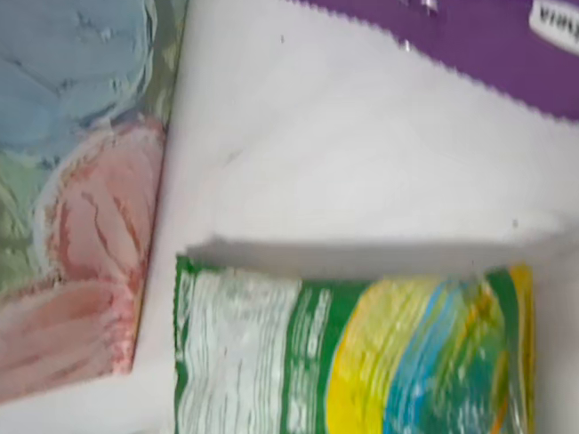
Measured from the camera, the point at [112, 130] is 24.3 cm away.
Between the point at [325, 391] and the point at [50, 352], the lens is nearest to the point at [325, 391].
Measured from the camera, the point at [529, 420] is 13.7 cm away.
Of the point at [235, 354] and the point at [494, 107], the lower depth value goes to the point at [494, 107].
Relative to the camera, the point at [69, 220] sits at a depth of 24.5 cm.
The segment joining the point at [529, 420] and the point at [69, 220] has a length of 17.4 cm.
Between the point at [112, 130] and the point at [50, 352], the distance is 8.1 cm.
